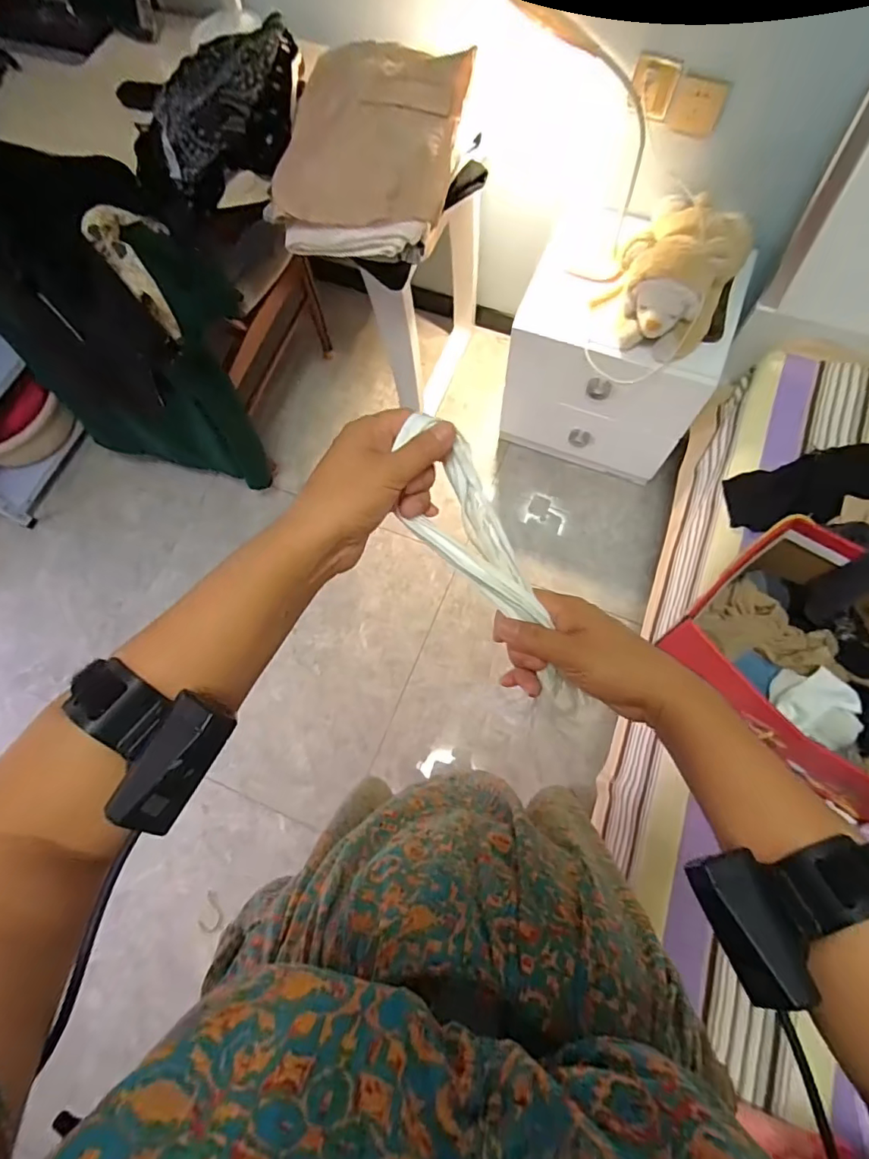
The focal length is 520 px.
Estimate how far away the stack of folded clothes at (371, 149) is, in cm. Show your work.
Endpoints: (368, 41), (368, 258)
True size ≈ 35.7 cm
Size in pixels = 258 - 41 = 217 px
Depth = focal length · true size / size in pixels = 520 · 35.7 / 217 = 85.5 cm
